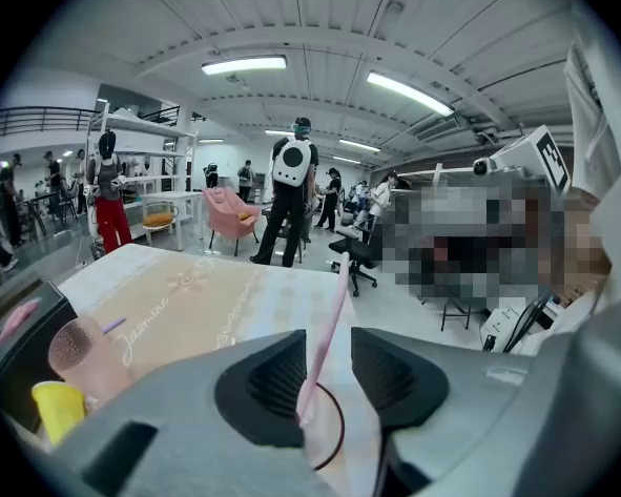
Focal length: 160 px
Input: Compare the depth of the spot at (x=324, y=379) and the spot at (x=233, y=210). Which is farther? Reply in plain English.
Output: It's the spot at (x=233, y=210).
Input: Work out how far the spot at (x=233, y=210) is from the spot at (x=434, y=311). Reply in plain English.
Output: Best guess: 3.22 metres.
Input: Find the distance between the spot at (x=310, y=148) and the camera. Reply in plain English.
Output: Estimated at 1.54 metres.
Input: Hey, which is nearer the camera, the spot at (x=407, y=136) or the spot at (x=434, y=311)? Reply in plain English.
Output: The closer one is the spot at (x=434, y=311).
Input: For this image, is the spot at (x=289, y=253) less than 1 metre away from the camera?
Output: No.
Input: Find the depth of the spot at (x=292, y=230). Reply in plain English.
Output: Roughly 1.93 metres from the viewpoint.
